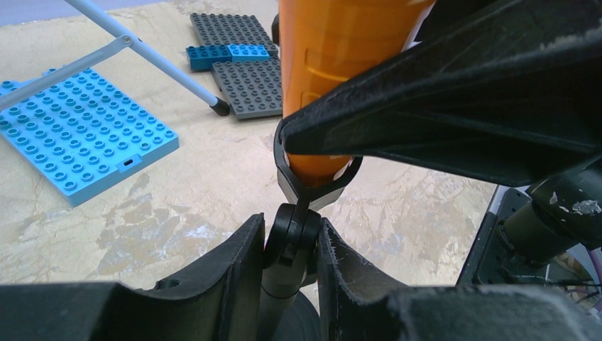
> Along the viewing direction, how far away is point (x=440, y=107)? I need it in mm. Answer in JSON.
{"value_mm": 73}
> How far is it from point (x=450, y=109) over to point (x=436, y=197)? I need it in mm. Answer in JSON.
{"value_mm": 384}
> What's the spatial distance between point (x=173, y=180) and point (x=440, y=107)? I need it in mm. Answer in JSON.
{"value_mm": 325}
